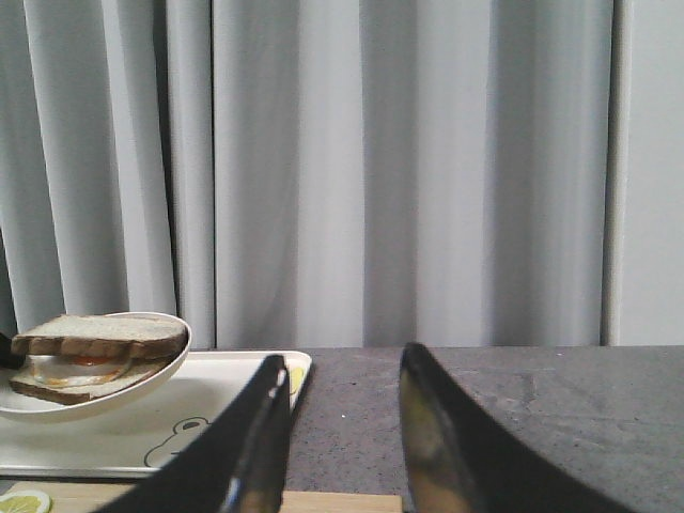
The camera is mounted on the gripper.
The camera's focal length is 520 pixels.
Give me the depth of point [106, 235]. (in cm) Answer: 81.5 cm from the camera.
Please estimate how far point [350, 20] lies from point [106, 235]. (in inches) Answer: Roughly 19.0 in in a straight line.
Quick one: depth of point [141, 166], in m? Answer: The camera is 0.730 m from point [141, 166].
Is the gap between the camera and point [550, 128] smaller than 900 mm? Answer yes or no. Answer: Yes
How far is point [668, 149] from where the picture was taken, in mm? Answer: That's 659 mm.
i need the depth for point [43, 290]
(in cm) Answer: That's 83.5 cm.
